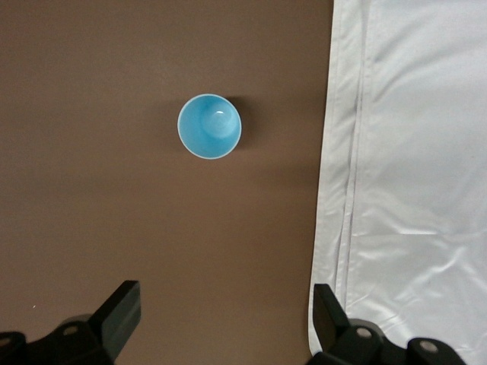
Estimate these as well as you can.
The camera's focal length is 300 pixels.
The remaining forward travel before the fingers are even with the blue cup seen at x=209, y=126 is 27.8 centimeters.
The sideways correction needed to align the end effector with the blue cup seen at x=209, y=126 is 4.3 centimeters left.
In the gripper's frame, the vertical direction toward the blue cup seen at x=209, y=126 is up.
